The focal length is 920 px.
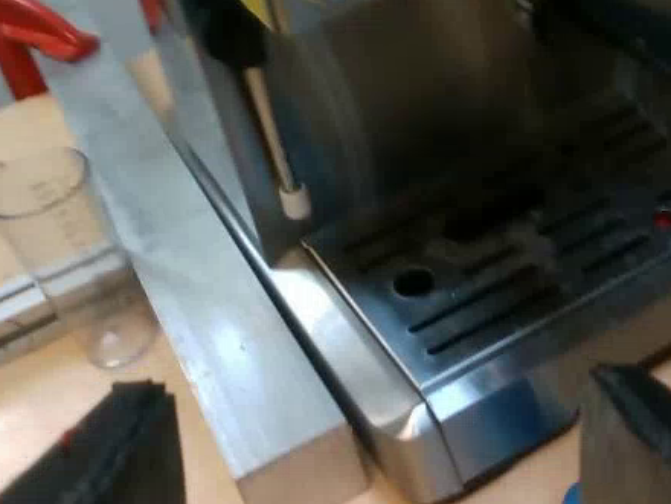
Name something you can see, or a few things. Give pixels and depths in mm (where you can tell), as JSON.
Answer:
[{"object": "bare metal bar", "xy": [200, 306], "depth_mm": 441}, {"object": "red clamp", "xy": [25, 31], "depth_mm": 670}, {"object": "espresso machine", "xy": [391, 92], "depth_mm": 426}, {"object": "holder", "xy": [650, 46], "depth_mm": 269}, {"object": "clear measuring glass", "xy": [63, 252]}]

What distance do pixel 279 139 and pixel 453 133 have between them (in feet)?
0.32

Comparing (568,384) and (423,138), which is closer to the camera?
(568,384)

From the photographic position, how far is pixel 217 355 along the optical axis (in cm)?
41.6

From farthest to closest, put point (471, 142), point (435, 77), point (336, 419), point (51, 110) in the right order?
1. point (51, 110)
2. point (471, 142)
3. point (435, 77)
4. point (336, 419)

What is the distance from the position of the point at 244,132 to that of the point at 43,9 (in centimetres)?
32.1

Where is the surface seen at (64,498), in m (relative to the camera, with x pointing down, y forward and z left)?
(0.023, 0.088, 0.025)

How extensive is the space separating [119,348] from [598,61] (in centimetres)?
30.1

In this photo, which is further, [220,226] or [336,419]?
[220,226]

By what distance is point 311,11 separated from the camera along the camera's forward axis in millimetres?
262

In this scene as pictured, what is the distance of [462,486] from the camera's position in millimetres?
384

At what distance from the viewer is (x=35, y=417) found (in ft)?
1.57

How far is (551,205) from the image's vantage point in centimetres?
43.5

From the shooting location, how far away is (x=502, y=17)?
16.98 inches

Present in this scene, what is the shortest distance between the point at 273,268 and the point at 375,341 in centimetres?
7.7

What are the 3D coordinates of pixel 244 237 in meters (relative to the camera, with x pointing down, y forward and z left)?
(-0.007, 0.468, 0.046)

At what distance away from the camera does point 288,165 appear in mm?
417

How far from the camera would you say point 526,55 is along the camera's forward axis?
17.76 inches
